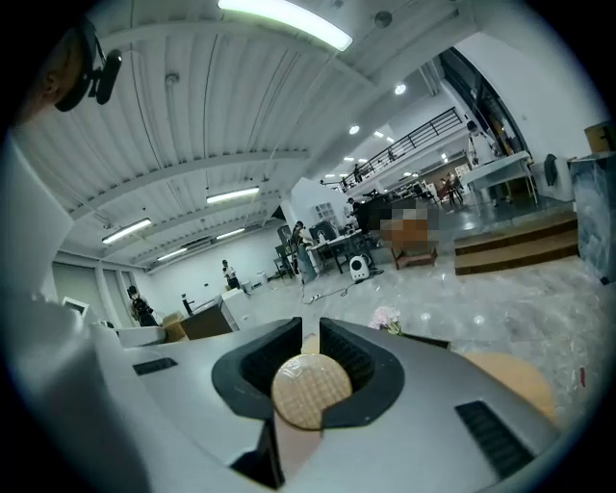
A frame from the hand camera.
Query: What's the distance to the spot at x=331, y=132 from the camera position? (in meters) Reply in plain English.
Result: The spot at x=331, y=132 is at a depth of 2.38 meters.
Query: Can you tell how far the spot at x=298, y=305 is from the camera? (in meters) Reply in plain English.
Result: From the lens, the spot at x=298, y=305 is about 2.49 meters away.
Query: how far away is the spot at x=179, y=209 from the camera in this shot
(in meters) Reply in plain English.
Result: The camera sees the spot at x=179, y=209 at a depth of 2.77 meters.
